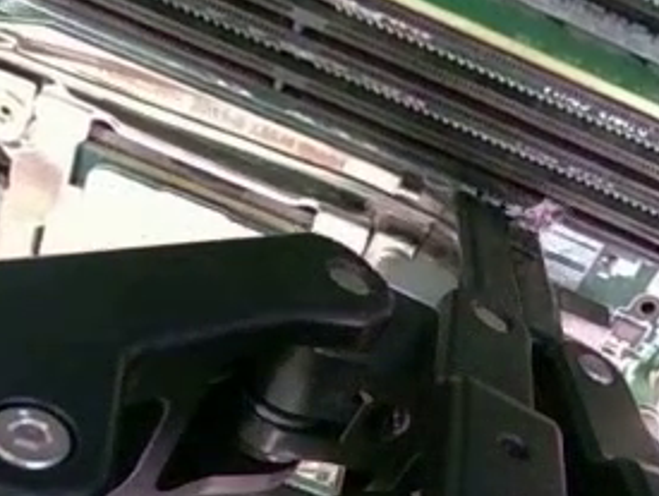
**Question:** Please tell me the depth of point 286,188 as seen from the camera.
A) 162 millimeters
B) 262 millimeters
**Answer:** A

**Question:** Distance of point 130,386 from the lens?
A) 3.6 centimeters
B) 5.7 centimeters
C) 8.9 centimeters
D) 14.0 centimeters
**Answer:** C

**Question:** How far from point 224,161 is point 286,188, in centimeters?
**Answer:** 1.1 centimeters

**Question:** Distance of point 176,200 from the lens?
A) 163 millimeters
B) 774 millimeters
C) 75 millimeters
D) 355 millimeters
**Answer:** A

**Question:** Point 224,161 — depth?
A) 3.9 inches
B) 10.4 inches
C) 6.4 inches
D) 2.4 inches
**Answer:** C

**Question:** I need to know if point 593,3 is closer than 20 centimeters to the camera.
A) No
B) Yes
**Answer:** B

